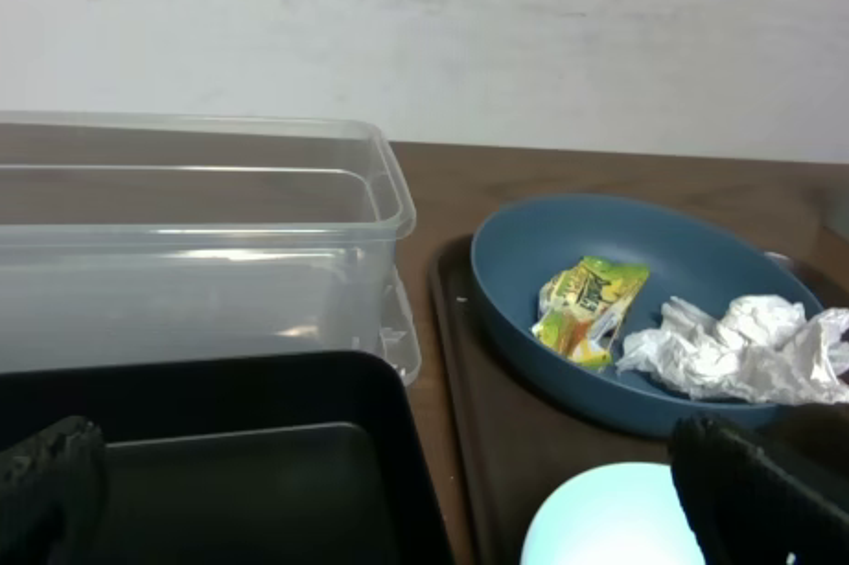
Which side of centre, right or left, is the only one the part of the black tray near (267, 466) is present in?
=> left
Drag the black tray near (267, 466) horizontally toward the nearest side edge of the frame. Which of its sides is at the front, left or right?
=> left
